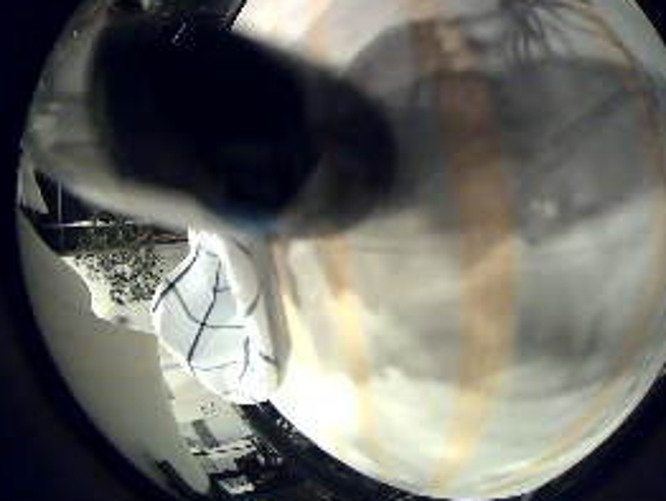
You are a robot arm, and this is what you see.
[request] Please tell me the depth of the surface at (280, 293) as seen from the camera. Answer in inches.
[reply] 5.9 inches
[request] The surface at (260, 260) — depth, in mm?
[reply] 135 millimeters
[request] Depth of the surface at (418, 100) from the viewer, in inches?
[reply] 2.0 inches
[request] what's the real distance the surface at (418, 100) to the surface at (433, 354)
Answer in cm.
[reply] 9.9 centimeters
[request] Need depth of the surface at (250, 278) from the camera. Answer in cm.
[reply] 13.0 centimeters
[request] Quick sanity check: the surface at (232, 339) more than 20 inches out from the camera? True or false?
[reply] false
